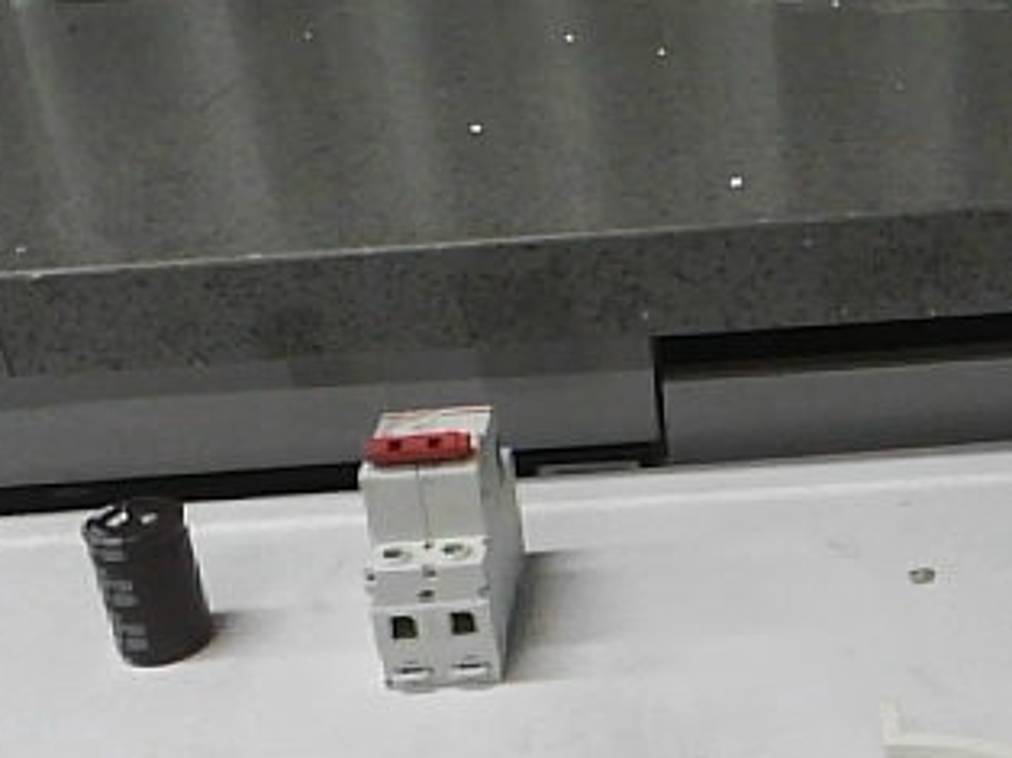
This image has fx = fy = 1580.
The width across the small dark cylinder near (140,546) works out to 2.7 cm.
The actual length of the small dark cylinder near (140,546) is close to 5.2 cm.
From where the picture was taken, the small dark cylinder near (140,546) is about 48.1 cm away.
